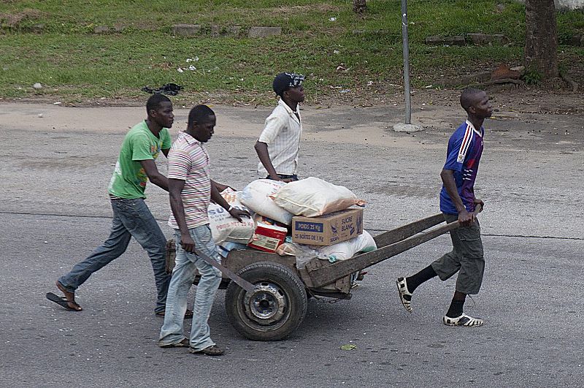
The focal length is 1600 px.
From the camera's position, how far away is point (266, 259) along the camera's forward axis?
1089 cm

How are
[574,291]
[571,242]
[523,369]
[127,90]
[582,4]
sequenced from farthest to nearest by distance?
[582,4] > [127,90] > [571,242] > [574,291] > [523,369]

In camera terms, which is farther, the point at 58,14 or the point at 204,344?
the point at 58,14

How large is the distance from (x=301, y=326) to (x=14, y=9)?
1472 inches

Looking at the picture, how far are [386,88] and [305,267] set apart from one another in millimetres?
22966

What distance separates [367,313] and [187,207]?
8.00ft

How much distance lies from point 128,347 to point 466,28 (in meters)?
31.4

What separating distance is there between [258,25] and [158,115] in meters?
33.2

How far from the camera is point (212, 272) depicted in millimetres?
10415

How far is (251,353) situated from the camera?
10.6m

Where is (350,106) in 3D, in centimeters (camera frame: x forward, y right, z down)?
(3086, 113, -169)

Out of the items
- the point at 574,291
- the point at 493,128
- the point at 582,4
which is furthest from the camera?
the point at 582,4

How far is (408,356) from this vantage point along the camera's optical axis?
10515 millimetres

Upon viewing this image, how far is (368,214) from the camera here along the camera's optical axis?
17.6m

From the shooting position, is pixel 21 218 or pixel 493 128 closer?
pixel 21 218

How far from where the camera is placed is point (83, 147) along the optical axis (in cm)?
2411

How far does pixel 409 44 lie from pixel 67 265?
26.1 metres

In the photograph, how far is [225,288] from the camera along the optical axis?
11.5 metres

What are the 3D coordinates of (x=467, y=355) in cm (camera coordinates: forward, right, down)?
(1055, 115, 106)

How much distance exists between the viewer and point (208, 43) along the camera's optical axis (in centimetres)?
4070

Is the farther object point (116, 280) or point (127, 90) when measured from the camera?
point (127, 90)

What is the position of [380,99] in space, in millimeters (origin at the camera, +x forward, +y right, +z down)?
(31964, 1767, -1876)

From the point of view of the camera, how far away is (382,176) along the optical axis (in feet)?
68.4
